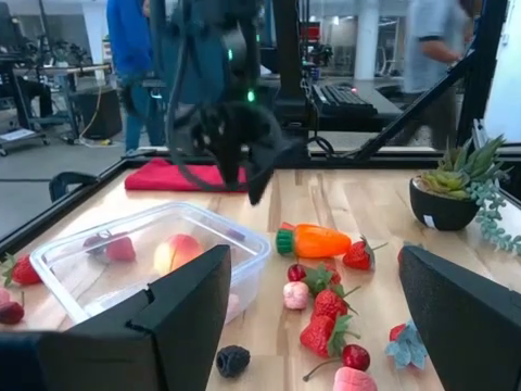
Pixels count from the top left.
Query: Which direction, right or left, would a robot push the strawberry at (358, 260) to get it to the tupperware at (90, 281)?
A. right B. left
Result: B. left
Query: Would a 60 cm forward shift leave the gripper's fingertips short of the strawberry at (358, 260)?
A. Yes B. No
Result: B. No
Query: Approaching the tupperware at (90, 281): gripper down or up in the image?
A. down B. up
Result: A. down
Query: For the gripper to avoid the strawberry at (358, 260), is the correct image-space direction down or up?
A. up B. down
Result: A. up
